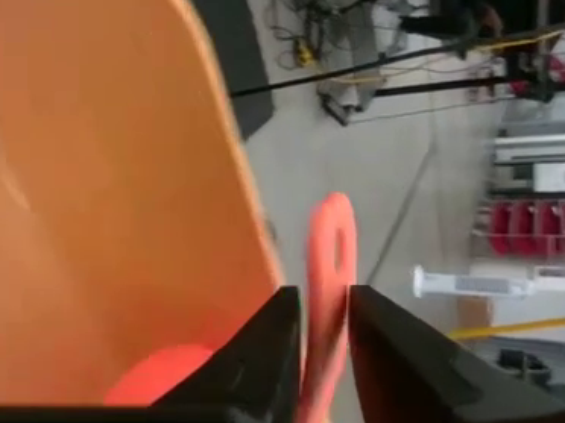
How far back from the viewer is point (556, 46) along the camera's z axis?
6.895ft

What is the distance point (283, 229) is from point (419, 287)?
92.18 inches

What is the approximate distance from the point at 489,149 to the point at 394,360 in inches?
253.56

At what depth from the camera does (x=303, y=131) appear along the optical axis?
226.4 cm

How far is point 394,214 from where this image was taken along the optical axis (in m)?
3.491

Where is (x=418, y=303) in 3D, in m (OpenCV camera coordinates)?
(1.114, 0.762, 4.037)

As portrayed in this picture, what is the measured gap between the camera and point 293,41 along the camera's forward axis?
2162 millimetres

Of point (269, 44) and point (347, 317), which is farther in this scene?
point (269, 44)

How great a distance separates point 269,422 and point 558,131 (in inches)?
250.28

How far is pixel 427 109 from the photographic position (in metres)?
4.072

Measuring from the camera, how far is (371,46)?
8.859 ft

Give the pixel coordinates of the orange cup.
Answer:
(322, 287)

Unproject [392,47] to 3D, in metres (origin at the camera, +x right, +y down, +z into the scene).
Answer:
(0.642, -0.958, 2.899)

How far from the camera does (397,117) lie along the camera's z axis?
352.5cm

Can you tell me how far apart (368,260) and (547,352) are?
2700 mm

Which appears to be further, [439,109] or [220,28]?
[439,109]

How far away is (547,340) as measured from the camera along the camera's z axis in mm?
5103

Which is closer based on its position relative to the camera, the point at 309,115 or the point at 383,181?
the point at 309,115
